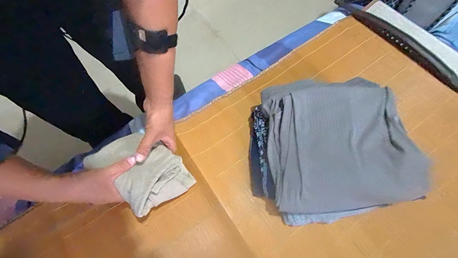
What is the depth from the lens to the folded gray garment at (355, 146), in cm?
44.5
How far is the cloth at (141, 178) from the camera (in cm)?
43.8
